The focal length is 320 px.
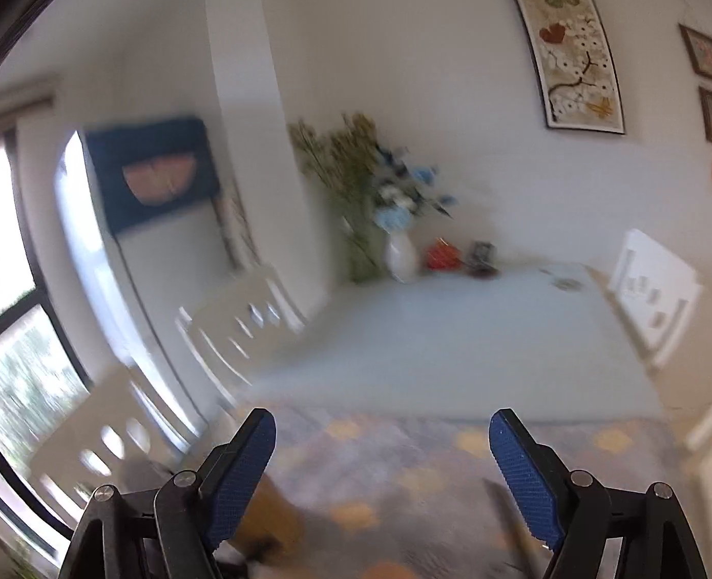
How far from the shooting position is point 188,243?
3.635 ft

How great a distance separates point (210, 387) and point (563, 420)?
4.053 feet

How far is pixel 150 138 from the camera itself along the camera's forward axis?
35.12 inches

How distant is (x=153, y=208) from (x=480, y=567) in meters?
1.267

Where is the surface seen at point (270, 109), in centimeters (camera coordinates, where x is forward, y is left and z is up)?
(80.1, 25.5, 53.7)

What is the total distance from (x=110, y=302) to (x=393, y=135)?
1.144m

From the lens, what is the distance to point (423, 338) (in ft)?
2.081

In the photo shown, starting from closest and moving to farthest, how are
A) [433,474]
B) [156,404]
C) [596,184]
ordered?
[433,474] → [156,404] → [596,184]

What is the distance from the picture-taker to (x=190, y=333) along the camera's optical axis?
64.0cm

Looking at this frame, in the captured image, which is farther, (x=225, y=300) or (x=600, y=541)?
(x=225, y=300)

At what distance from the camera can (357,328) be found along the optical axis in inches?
29.13

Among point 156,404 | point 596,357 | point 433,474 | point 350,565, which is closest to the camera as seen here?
point 350,565

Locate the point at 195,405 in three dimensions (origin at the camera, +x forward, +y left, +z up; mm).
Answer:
(1084, 652, -440)

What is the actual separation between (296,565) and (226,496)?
12.08 inches

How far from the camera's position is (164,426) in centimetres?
53.1

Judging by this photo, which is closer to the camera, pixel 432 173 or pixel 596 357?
pixel 596 357

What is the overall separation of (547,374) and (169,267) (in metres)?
1.195

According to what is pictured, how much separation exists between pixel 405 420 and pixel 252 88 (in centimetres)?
97.8

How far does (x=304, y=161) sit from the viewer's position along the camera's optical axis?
86.6 cm

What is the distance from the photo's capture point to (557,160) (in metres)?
0.731

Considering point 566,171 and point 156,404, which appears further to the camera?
point 566,171

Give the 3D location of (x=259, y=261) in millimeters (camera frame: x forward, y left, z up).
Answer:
(1049, 329, 101)

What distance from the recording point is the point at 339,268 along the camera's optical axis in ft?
3.373
